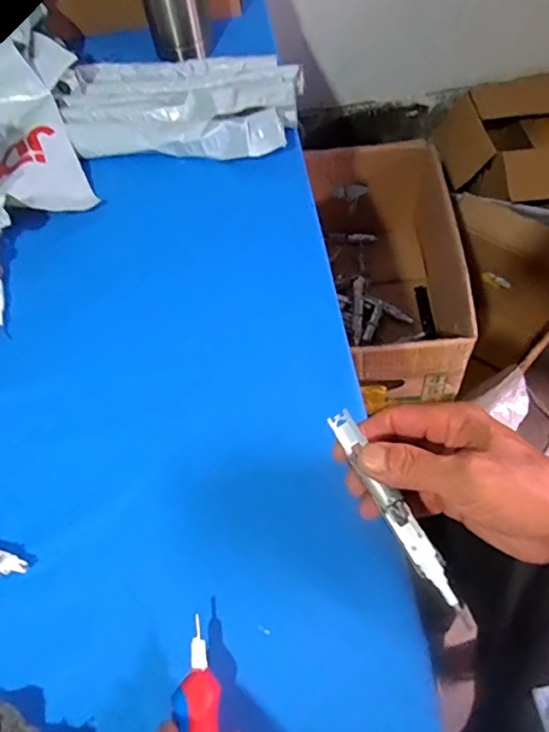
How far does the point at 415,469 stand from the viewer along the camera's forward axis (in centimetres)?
30.5

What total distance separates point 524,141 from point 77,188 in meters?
0.995

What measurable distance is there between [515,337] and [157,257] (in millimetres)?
915

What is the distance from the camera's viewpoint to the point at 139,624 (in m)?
0.361

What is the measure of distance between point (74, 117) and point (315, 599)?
0.561 metres

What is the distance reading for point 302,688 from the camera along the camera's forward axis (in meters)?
0.332

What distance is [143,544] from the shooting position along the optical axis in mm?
389

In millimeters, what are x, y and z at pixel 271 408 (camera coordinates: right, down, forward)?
(-3, 36, 452)

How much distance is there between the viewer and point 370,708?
0.328m

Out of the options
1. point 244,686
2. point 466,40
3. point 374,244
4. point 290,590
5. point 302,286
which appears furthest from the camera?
point 466,40

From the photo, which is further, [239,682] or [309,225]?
[309,225]

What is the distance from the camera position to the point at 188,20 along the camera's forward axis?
0.663 metres

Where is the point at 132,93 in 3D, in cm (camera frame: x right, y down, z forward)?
(-16.8, -32.3, 62.4)

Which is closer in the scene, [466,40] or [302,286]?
[302,286]

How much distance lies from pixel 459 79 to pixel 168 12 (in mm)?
809

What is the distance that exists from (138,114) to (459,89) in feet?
2.772

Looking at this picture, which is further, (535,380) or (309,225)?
(535,380)

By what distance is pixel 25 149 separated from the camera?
55.6 centimetres

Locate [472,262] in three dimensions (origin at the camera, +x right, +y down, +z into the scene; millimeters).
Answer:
(422, -222, 1122)

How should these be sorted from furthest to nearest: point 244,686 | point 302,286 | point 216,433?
point 302,286, point 216,433, point 244,686

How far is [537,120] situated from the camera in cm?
110.4

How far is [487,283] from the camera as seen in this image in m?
1.134

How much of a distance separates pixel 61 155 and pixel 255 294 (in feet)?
0.888
